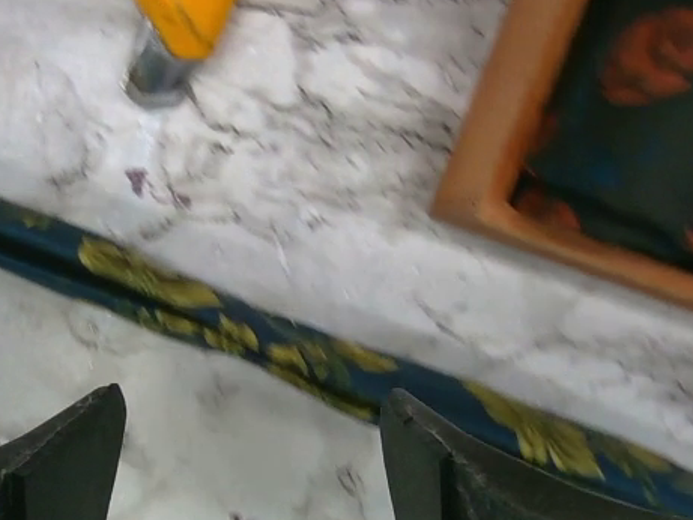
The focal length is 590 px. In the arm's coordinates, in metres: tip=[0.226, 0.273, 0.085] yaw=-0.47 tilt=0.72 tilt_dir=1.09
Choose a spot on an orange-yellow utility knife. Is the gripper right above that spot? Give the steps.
Orange-yellow utility knife: pixel (185, 6)
Where the gripper would land: (257, 353)
Offset right in the image ≈ -0.019 m
Offset up in the image ≈ 0.112 m
Image right, in the arm's axes = (cos(yaw), sin(yaw)) = (cos(-0.47), sin(-0.47)) = (0.892, -0.453)
Image up, in the arm's axes = (-sin(yaw), cos(yaw)) = (0.453, 0.892)
Move = offset right · image right + offset up · image up = -0.019 · (0.892, -0.453) + 0.112 · (0.453, 0.892) = (0.034, 0.109) m
New position = tip + move = (0.226, 0.273) + (0.034, 0.109) = (0.260, 0.382) m
Distance to move = √(0.034² + 0.109²) = 0.114 m
Lined up (within 0.02 m)? 0.114 ≥ 0.02, so no
